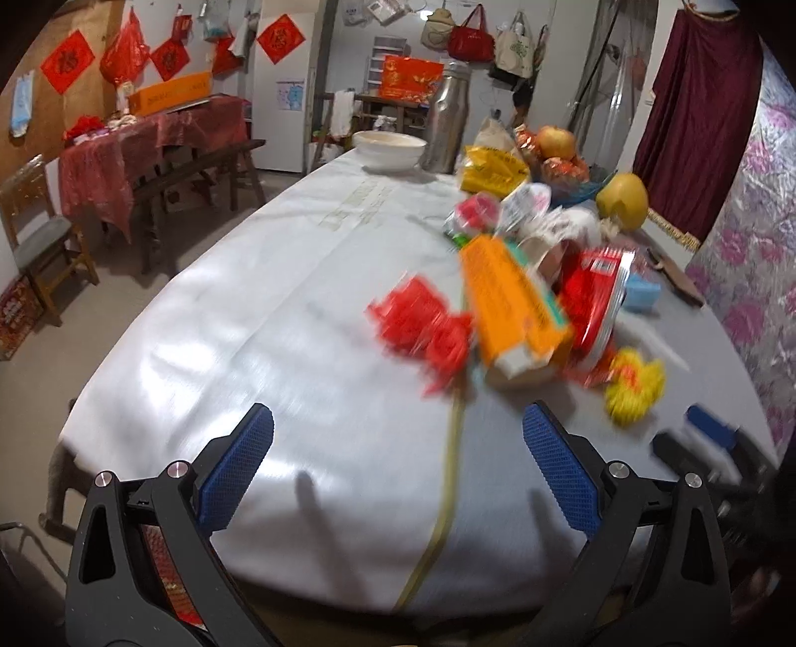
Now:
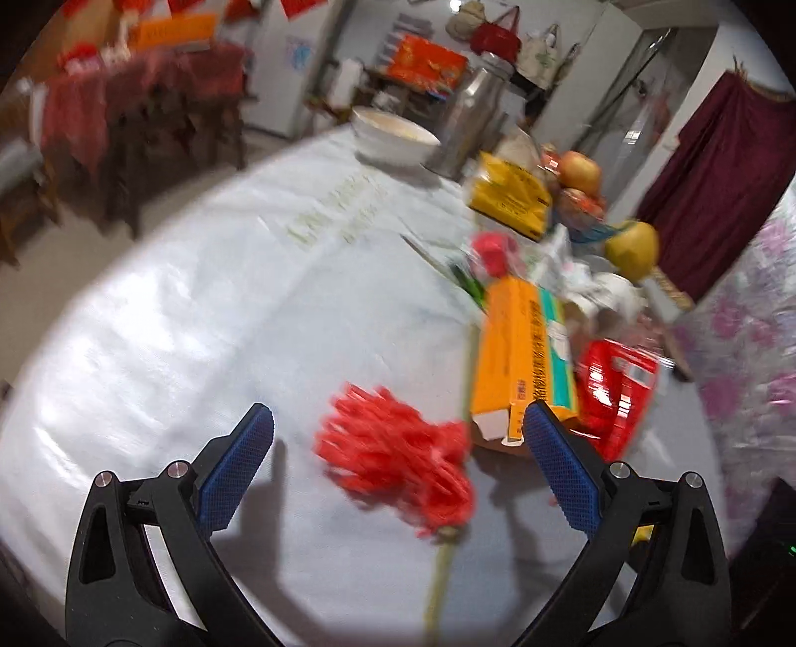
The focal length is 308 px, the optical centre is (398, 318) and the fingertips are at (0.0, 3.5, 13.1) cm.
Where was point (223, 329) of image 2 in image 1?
[286, 280]
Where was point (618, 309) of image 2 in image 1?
[580, 237]
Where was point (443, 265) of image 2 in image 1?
[439, 229]
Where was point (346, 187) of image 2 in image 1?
[358, 191]
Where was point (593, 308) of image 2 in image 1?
[556, 239]
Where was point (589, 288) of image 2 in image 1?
[552, 224]
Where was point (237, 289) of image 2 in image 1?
[290, 257]
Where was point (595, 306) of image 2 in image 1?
[558, 237]
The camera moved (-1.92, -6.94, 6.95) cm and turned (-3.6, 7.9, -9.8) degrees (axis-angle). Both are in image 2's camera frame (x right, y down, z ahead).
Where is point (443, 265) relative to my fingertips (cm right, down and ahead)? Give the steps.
Match in image 1: (439, 229)
Lens distortion: small
Without the rotation = (439, 229) rotated by (3.6, -7.9, 9.8) degrees = (413, 214)
Parallax in y = 214 - 265 = -51 px
Pixels from centre = 214 - 318 = -104 px
Depth = (focal length * move down - pixels from centre * move ahead) / parallax = (308 * (-6.94) - (-104) * 6.95) / (-51) = (-2137.52 - (-722.8)) / (-51) = -1414.72 / (-51) = 27.7 cm
Right of the camera = (x - centre x) * depth / focal length = (443 - 398) * 27.7 / 308 = 4.0 cm
Down from the camera = (y - centre y) * depth / focal length = (265 - 318) * 27.7 / 308 = -4.8 cm
From the fingertips = (right, down, depth) - fingertips = (4.0, -4.8, 27.7) - (0.0, 3.5, 13.1) = (4.0, -8.3, 14.6) cm
Between the fingers? no
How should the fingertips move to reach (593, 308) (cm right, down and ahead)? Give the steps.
Match in image 1: (556, 239)
Lens distortion: noticeable, but triangulation still works here
Without the rotation = (556, 239) rotated by (3.6, -7.9, 9.8) degrees = (520, 247)
Parallax in x = 520 - 593 = -73 px
Pixels from centre = 520 - 398 = 122 px
Depth = (focal length * move right - pixels from centre * move ahead) / parallax = (308 * (-1.92) - 122 * 6.95) / (-73) = (-591.36 - 847.9) / (-73) = -1439.26 / (-73) = 19.7 cm
Right of the camera ≈ 14.6 cm
Down from the camera ≈ -0.8 cm
From the fingertips = (right, down, depth) - fingertips = (14.6, -0.8, 19.7) - (0.0, 3.5, 13.1) = (14.6, -4.3, 6.6) cm
Between the fingers? no
